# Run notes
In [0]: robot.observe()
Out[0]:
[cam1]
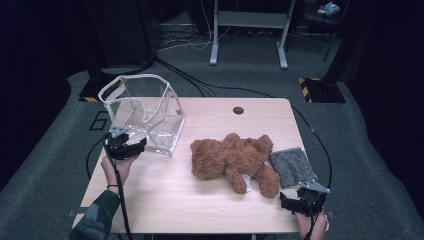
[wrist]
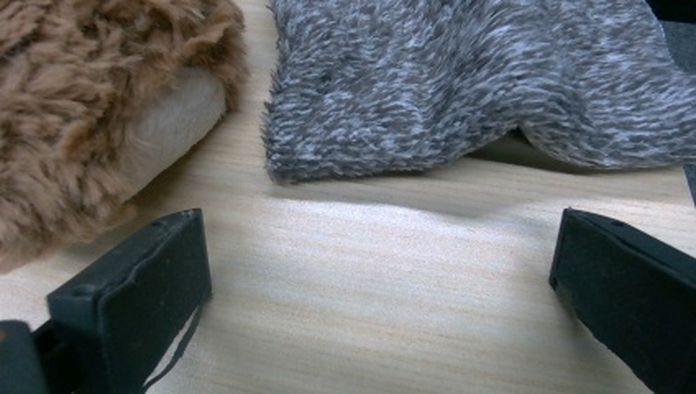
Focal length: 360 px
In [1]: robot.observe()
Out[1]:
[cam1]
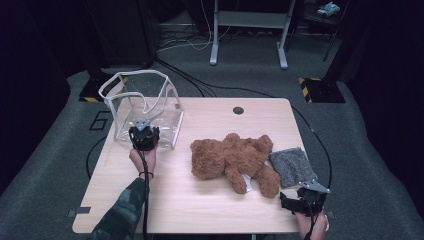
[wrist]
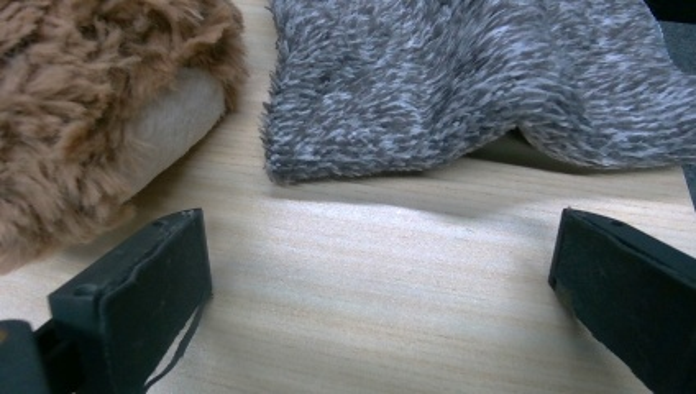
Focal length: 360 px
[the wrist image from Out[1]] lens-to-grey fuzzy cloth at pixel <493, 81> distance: 0.089 m
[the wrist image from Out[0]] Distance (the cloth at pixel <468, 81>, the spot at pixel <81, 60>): 0.090 m
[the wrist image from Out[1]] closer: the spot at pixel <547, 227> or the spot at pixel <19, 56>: The spot at pixel <19, 56>
